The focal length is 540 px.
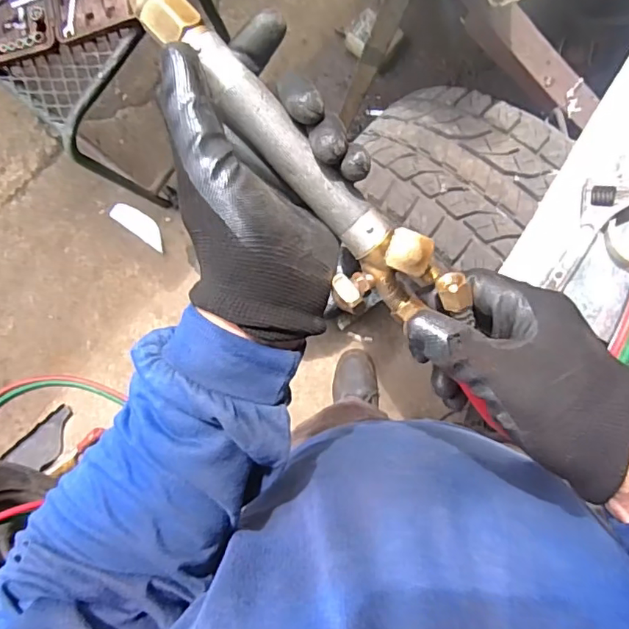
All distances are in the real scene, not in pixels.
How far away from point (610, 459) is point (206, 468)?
21.4 centimetres

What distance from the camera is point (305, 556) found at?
30.1 cm

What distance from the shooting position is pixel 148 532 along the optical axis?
0.992 feet

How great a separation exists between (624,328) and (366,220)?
446 mm

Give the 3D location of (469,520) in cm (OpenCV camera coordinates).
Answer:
(9.0, 11.9, 31.1)

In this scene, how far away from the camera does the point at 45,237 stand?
5.467 feet

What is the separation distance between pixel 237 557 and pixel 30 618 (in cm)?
10.5

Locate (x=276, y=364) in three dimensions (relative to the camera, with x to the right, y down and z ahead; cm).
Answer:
(-2.1, 2.8, 30.1)

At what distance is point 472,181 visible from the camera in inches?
27.79

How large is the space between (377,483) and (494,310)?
134mm

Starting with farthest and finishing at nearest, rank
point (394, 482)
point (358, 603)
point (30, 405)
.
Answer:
point (30, 405), point (394, 482), point (358, 603)

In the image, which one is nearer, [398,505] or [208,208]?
[208,208]

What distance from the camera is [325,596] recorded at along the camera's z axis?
0.251 meters

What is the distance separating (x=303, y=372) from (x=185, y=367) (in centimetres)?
119.6

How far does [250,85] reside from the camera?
28.7 centimetres

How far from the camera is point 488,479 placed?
14.05 inches

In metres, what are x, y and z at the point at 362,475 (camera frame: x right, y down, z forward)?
(0.033, 0.109, 0.366)

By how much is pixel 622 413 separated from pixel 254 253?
20.3 cm

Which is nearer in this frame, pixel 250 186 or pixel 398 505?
pixel 250 186

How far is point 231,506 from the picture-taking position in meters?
0.326

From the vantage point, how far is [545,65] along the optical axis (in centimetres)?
90.1

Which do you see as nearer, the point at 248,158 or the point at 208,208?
the point at 208,208

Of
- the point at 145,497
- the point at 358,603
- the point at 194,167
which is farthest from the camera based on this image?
the point at 145,497
